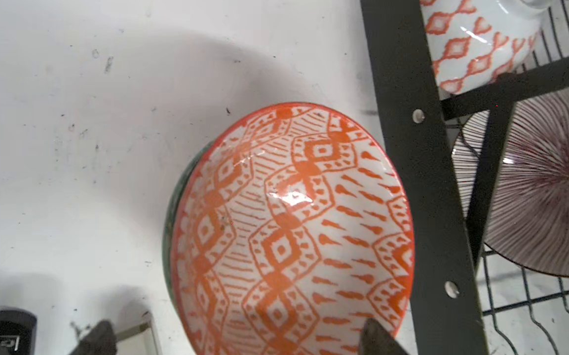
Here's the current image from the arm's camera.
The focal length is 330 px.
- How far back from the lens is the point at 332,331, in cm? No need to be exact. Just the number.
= 17
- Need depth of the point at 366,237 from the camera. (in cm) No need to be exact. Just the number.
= 19
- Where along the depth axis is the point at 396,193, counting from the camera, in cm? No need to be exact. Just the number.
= 17
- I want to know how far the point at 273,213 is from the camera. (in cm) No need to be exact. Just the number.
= 19
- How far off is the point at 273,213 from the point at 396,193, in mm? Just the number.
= 64
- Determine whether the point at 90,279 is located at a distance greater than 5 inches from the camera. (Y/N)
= Y
